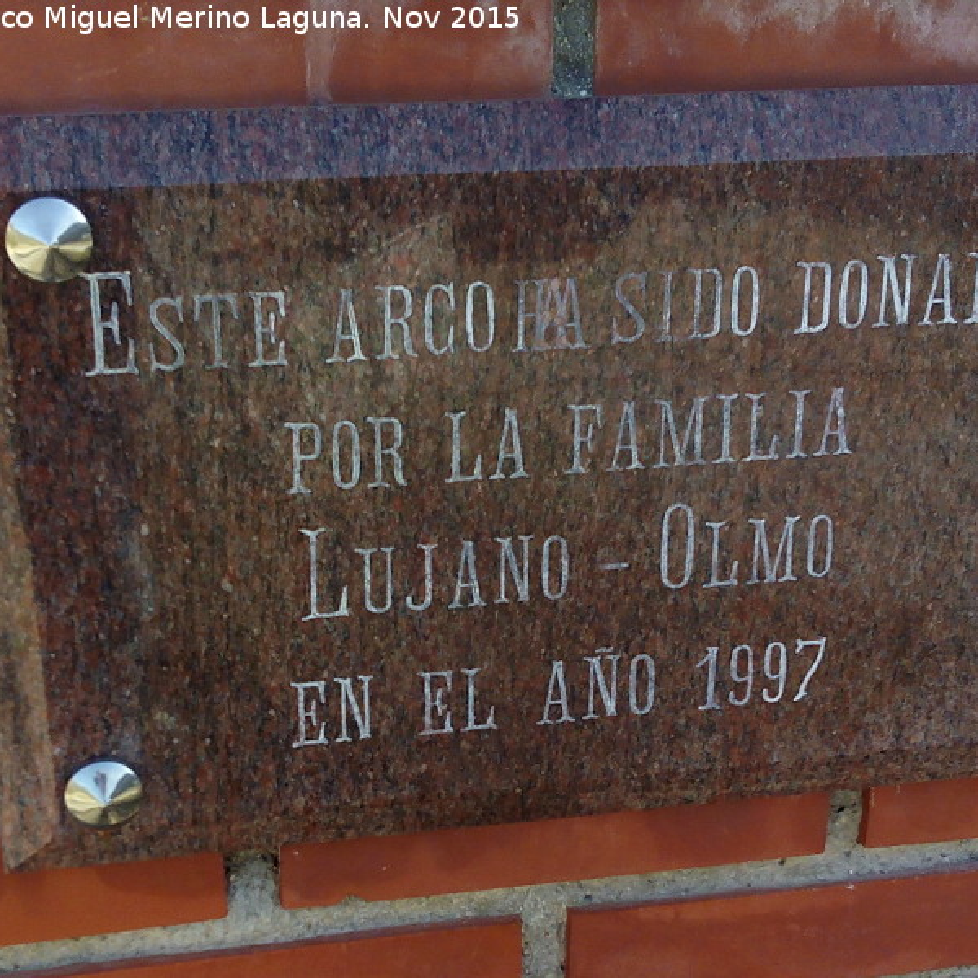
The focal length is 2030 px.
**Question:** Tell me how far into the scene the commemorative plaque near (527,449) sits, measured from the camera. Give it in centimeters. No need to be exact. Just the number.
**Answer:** 85

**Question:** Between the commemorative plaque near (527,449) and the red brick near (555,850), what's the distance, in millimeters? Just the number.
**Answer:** 206

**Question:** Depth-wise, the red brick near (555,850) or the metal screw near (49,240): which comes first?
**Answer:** metal screw

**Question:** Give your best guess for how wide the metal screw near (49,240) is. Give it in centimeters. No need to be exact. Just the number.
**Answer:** 3

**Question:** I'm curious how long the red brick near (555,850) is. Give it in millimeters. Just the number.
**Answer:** 253

